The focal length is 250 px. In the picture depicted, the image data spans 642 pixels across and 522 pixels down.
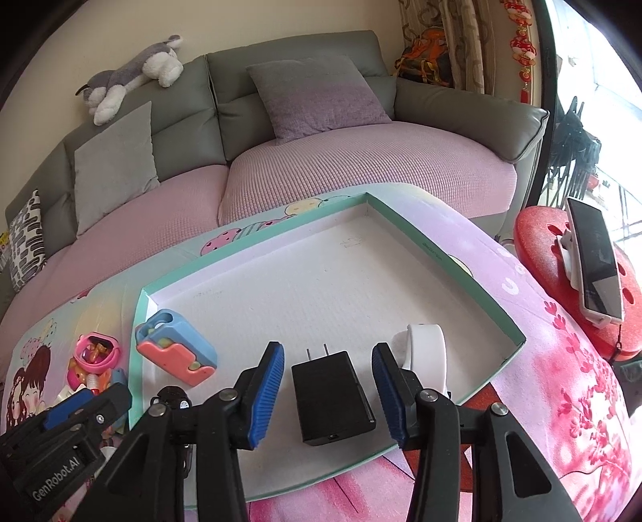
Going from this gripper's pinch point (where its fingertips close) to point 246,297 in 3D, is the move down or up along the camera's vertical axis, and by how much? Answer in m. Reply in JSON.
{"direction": "up", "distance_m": 0.023}

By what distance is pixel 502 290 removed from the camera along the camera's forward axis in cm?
18.8

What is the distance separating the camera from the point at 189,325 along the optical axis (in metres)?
0.154

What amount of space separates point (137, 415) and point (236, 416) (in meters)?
0.152

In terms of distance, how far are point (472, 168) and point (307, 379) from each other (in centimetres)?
60.3

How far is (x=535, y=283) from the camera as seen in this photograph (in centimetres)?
19.1

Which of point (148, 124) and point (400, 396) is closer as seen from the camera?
point (400, 396)

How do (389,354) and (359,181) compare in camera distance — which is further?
(359,181)

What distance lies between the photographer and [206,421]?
0.202ft

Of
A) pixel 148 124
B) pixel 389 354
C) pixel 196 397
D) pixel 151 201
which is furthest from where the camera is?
pixel 148 124

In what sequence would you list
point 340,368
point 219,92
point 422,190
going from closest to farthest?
1. point 340,368
2. point 422,190
3. point 219,92

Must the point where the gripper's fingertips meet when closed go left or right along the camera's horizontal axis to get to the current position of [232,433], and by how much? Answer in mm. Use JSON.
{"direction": "left", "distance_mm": 30}

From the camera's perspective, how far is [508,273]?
202 millimetres

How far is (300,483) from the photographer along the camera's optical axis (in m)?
0.119

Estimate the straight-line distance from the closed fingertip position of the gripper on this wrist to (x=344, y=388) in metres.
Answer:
0.026

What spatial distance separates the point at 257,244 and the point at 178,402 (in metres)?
0.179

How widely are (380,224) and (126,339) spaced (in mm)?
332

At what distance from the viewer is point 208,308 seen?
0.757 feet

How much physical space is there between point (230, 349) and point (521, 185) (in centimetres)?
90.5

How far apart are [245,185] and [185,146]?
50.1cm

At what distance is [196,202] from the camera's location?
48.5cm

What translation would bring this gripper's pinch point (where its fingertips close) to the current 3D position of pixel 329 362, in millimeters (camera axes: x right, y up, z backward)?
(2, -12, -17)

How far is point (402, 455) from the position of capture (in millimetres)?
123

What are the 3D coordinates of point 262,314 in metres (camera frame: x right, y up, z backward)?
(-0.057, -0.027, -0.216)

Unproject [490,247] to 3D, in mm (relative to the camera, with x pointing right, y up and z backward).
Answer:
(188, 41, -233)

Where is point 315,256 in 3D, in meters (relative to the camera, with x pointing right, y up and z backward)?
(-0.011, 0.028, -0.256)

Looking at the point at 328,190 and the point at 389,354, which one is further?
the point at 328,190
